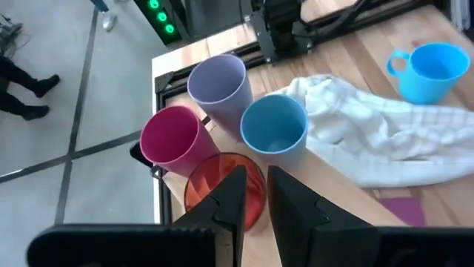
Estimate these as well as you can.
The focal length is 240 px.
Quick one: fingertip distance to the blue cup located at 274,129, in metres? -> 0.236m
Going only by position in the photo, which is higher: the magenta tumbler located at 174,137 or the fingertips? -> The magenta tumbler located at 174,137
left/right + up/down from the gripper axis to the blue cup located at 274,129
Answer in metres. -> Right by 0.040m, then down by 0.053m
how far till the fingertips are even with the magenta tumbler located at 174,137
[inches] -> 8.1in
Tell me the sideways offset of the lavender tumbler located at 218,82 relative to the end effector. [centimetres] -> Left by 3.8cm
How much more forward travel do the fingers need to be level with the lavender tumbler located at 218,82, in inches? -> 9.2in
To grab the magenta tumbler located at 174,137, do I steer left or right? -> Left
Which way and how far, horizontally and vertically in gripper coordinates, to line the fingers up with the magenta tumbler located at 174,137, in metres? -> Left by 0.097m, then down by 0.057m
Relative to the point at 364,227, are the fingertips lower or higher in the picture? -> Higher
